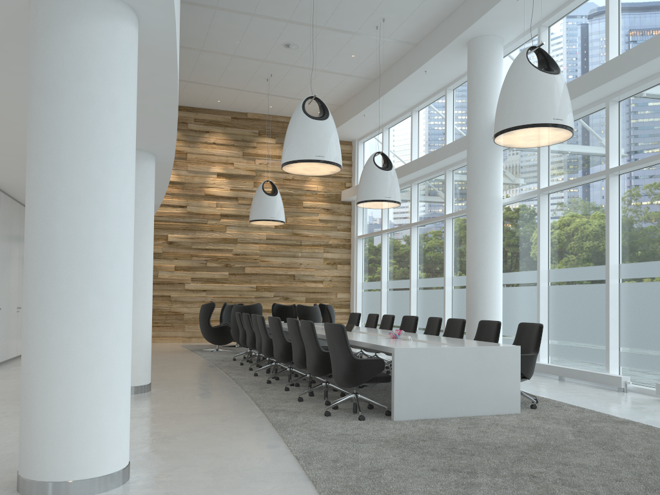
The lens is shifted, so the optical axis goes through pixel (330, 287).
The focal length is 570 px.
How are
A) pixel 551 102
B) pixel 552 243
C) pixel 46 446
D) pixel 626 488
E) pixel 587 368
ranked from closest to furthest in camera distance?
pixel 46 446
pixel 626 488
pixel 551 102
pixel 587 368
pixel 552 243

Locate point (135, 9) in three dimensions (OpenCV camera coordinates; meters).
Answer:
(-1.28, -1.83, 3.77)

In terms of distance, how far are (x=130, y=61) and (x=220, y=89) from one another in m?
11.8

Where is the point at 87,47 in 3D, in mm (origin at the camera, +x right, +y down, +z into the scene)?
(-1485, -1467, 3498)

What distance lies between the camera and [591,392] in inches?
306

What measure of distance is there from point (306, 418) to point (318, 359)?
969 millimetres

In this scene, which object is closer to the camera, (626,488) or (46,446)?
(46,446)

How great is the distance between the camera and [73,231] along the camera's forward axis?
3.45 metres

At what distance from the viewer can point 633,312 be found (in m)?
8.12

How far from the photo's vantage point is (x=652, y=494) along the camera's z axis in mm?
3572

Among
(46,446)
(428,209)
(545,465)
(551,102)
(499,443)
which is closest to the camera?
(46,446)

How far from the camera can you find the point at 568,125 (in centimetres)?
617

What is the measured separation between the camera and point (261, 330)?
8.88 metres

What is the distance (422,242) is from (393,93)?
361 cm

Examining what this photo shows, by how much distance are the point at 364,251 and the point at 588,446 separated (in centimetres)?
1276

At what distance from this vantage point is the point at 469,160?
1071 cm

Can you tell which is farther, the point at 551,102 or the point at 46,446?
the point at 551,102

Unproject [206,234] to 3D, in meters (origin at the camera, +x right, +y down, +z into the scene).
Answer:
(-3.52, -1.49, 16.29)

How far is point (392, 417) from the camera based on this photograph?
5.71 metres

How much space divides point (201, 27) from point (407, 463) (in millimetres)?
10326

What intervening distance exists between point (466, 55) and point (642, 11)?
12.6 feet

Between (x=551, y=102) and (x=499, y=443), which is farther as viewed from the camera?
(x=551, y=102)

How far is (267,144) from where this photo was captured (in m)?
16.9
